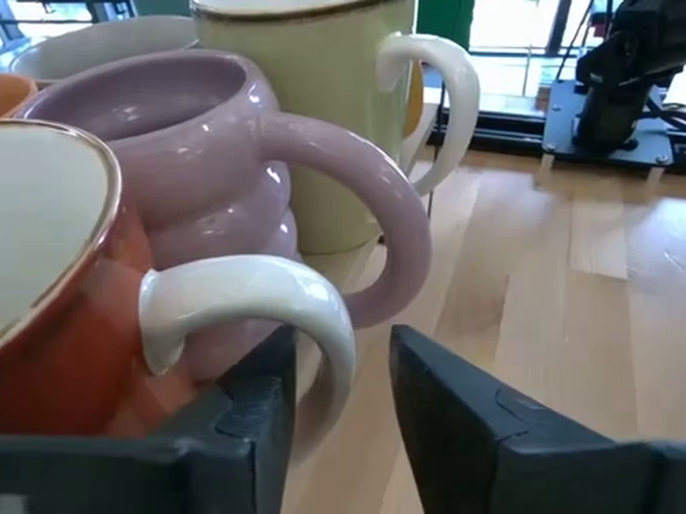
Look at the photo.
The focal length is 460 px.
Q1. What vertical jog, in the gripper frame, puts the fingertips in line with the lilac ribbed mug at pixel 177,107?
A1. Up by 50 mm

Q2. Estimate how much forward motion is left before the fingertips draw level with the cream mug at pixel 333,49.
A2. Approx. 85 mm

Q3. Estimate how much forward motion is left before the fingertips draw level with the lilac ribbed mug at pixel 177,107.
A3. Approx. 90 mm

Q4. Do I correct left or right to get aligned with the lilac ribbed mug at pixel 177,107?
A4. Left

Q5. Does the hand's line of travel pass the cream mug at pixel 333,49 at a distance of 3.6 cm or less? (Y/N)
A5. N

